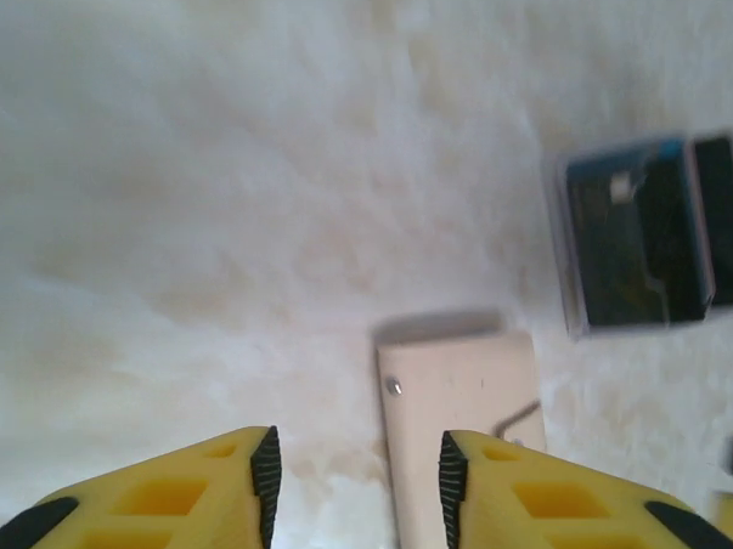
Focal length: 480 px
Q1. distance from camera to the spot at pixel (291, 160) (centimetres)?
A1. 19.0 cm

Q2. Distance from the spot at pixel (291, 160) to the spot at pixel (26, 88) (centimetres)?
A2. 8.9 cm

Q3. Which one is more distant from the lens: the spot at pixel (117, 35) or the spot at pixel (11, 422)?
A3. The spot at pixel (117, 35)

Q4. the depth at the spot at pixel (26, 88) (centimetres)?
A4. 14.3 cm

Q5. How far apart, point to point, are the spot at pixel (117, 35) and the spot at pixel (11, 422) (centimetres)?
A5. 12.7 cm

Q6. Give the depth of the spot at pixel (159, 136) relative to the camera. In centimetres, please.
A6. 16.3 cm

Q7. Estimate depth: the spot at pixel (491, 533). In centimetres, please.
A7. 6.4 cm

